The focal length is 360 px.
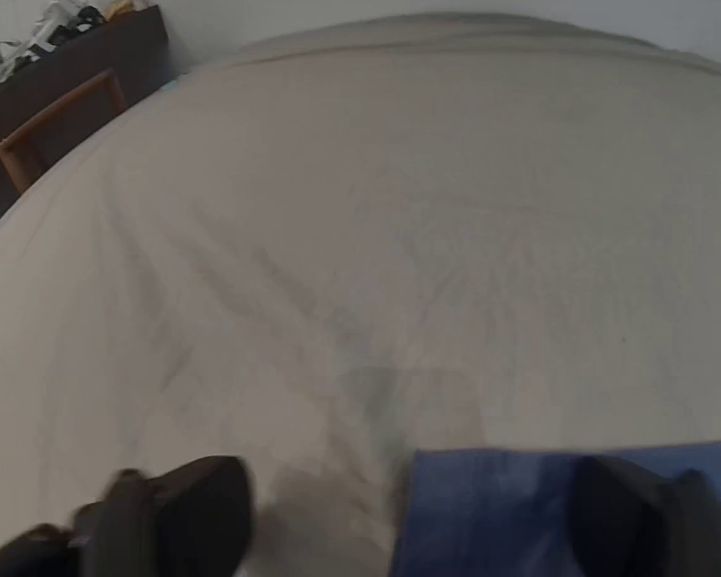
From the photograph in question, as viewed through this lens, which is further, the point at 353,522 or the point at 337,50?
the point at 337,50

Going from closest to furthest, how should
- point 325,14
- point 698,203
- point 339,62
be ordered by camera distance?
point 698,203 < point 339,62 < point 325,14

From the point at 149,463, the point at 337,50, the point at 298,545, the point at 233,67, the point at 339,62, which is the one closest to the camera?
the point at 298,545

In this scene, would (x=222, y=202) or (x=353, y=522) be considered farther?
(x=222, y=202)

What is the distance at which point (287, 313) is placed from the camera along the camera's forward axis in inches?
6.00

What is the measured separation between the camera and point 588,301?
0.13m

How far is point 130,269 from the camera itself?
202mm

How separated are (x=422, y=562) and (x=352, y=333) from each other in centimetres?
8.6

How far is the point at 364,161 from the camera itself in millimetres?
232

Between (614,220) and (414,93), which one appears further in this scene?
(414,93)

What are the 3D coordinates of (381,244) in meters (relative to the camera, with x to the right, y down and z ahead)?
(0.010, -0.021, 0.171)

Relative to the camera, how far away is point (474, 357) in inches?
4.79

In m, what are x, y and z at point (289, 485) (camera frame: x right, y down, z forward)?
(-0.024, 0.063, 0.103)

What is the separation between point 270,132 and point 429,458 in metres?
0.30

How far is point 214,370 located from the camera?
0.456ft

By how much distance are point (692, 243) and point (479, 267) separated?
0.13 metres

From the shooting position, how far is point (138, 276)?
7.67 inches

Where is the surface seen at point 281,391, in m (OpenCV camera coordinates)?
(-0.030, 0.038, 0.127)

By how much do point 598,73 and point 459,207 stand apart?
379 millimetres

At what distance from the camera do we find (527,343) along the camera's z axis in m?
0.12

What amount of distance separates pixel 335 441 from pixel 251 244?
120 millimetres

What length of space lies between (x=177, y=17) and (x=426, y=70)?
3.353 feet

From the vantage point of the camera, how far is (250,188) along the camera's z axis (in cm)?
23.4
